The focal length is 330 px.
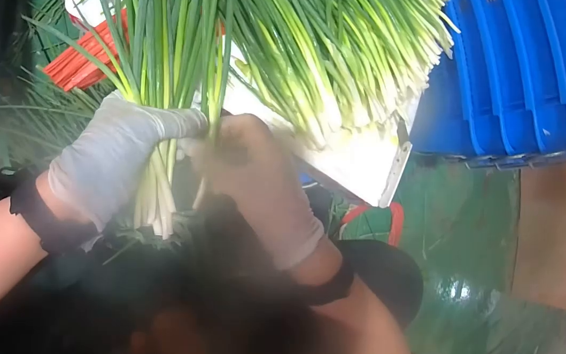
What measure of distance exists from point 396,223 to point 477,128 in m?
0.366

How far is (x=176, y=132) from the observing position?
0.233 metres

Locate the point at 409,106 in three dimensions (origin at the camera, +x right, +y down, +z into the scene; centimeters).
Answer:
(17.0, -8.8, 40.5)

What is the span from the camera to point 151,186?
0.830 ft

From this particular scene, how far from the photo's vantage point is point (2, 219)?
0.165 metres

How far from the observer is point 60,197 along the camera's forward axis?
18.4cm

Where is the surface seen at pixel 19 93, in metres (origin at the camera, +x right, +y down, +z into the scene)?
(-0.566, -0.174, 0.526)

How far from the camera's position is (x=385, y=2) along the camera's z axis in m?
0.402

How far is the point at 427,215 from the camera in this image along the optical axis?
97.4cm

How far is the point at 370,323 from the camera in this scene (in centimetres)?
27.5

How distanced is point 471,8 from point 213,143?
2.091 feet

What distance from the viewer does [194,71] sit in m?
0.255

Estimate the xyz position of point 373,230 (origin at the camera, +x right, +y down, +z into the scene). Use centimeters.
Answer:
(25.0, 14.8, 87.0)

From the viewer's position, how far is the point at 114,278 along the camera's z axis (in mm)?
323
